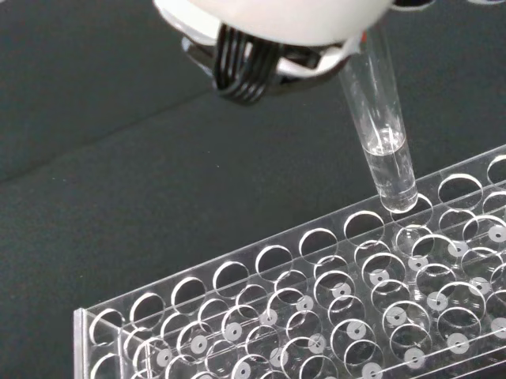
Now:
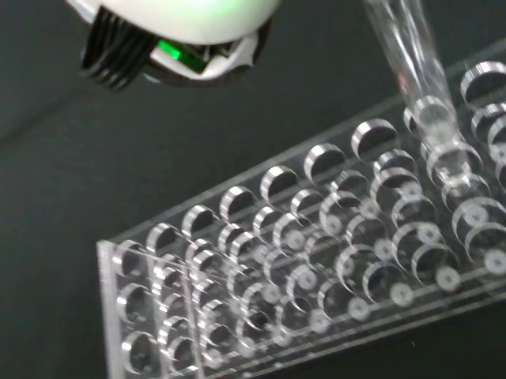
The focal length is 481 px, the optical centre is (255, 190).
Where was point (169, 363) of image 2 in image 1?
out of view
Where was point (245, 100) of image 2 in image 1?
[219, 184]
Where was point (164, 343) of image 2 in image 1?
out of view
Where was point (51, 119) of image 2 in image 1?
[7, 187]
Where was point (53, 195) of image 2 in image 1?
[0, 265]
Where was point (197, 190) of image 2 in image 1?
[165, 267]
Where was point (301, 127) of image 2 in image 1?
[274, 213]
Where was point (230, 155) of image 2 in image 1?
[202, 234]
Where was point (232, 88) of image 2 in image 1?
[206, 173]
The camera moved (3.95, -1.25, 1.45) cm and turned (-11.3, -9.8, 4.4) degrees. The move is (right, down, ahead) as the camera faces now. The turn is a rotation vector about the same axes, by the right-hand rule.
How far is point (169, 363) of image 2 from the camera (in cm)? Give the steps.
Match in image 1: out of view, so can't triangulate
Estimated depth ≈ 27.9 cm
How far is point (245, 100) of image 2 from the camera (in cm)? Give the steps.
Match in image 1: (219, 184)
Lens distortion: small
With the camera's turn undone = (219, 184) rotated by (11.3, 9.8, -4.4) degrees = (298, 87)
Parallax in x = 298 - 245 = 53 px
Pixels from centre = 298 - 255 = 43 px
Depth = (focal length · move right - pixels from centre · move ahead) / parallax = (481 · 3.95 - 43 · 1.45) / 53 = (1899.95 - 62.35) / 53 = 1837.6 / 53 = 34.7 cm
